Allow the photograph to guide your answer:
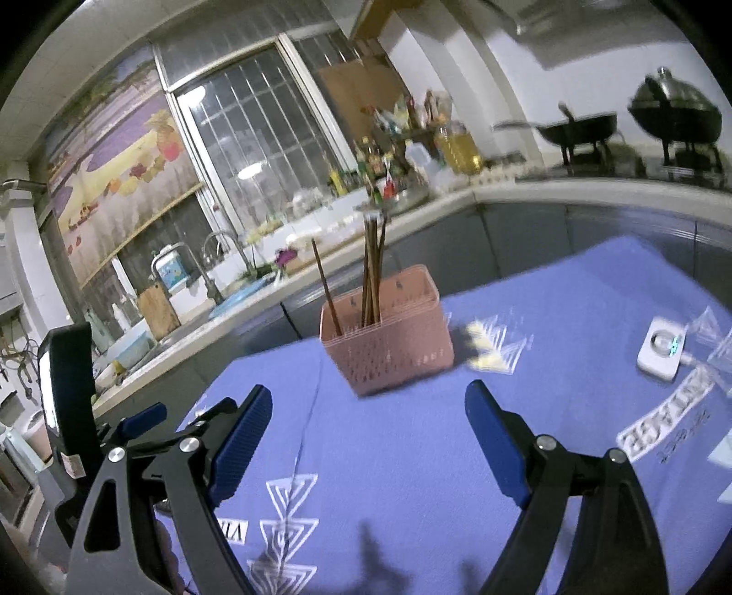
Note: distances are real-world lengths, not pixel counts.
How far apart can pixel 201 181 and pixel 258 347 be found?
0.971 m

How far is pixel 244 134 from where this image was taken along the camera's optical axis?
1257 mm

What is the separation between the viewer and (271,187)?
1386 mm

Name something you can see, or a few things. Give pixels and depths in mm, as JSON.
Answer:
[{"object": "pink utensil basket", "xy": [389, 332], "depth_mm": 357}, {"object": "blue tablecloth", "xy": [412, 435], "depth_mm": 308}]

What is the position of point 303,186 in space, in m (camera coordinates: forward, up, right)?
(1.437, 0.714, -0.366)

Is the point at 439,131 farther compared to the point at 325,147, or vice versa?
the point at 325,147

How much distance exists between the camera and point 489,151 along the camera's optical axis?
1.107 meters

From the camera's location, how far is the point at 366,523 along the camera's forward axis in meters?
0.228

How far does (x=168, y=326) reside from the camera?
1185 millimetres

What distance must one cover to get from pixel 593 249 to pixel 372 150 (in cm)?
119.1

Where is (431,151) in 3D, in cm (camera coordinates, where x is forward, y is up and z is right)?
(112.5, 74.6, 29.0)

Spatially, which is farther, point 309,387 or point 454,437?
point 309,387

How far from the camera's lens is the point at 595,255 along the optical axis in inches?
16.57

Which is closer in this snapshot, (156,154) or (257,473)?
(257,473)

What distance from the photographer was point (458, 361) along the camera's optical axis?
0.382 m

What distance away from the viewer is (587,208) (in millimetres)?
493

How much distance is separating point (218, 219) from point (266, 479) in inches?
50.83

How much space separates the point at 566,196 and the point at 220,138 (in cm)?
166.1
